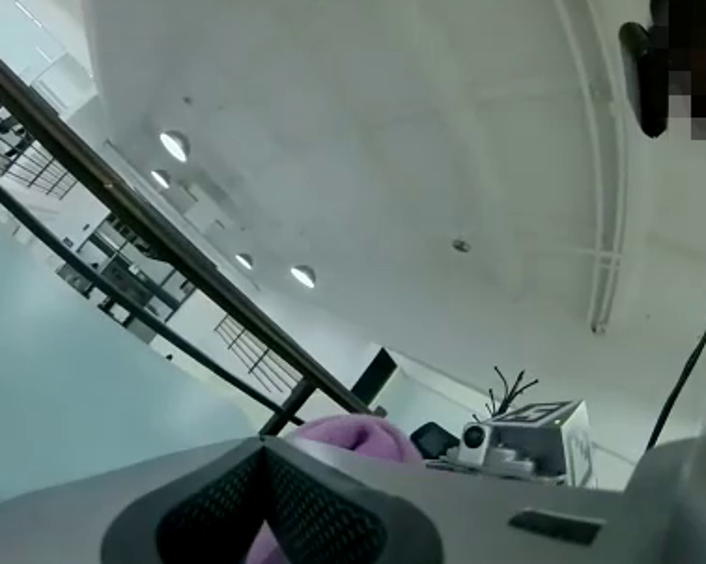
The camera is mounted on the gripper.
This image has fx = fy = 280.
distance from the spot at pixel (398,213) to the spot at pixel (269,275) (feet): 12.9
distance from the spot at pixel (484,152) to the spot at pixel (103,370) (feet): 10.6
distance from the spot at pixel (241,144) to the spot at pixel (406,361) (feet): 16.8
